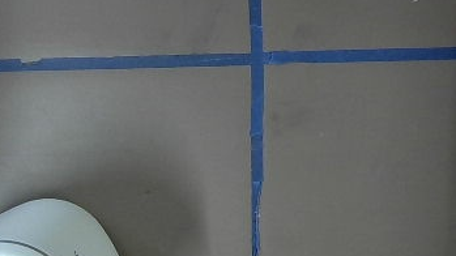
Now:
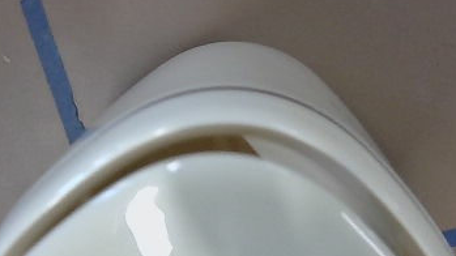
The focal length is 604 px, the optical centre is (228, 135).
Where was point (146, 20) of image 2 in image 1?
[24, 180]
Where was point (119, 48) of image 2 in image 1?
[6, 191]
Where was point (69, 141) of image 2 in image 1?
out of view
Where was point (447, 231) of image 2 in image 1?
out of view
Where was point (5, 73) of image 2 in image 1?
out of view
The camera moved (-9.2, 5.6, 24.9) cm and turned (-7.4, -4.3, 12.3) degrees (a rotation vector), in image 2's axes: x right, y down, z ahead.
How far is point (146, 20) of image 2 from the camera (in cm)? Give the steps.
Same point in image 1: (24, 180)
Lens distortion: small
Corrected for the turn = (24, 180) rotated by (7.4, 4.3, -12.3) degrees = (80, 139)
Disparity in y = 139 - 20 = 119 px
Pixels from centre = 139 - 135 = 4 px
Depth = (focal length * move down - pixels from centre * move ahead) / disparity = (604 * 5.6 - 4 * 24.9) / 119 = (3382.4 - 99.6) / 119 = 3282.8 / 119 = 27.6 cm
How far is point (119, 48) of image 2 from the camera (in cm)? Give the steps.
Same point in image 1: (6, 191)
Lens distortion: small
Corrected for the turn = (6, 191) rotated by (7.4, 4.3, -12.3) degrees = (66, 153)
Disparity in y = 153 - 48 = 105 px
Pixels from centre = 153 - 135 = 18 px
Depth = (focal length * move down - pixels from centre * move ahead) / disparity = (604 * 5.6 - 18 * 24.9) / 105 = (3382.4 - 448.2) / 105 = 2934.2 / 105 = 27.9 cm
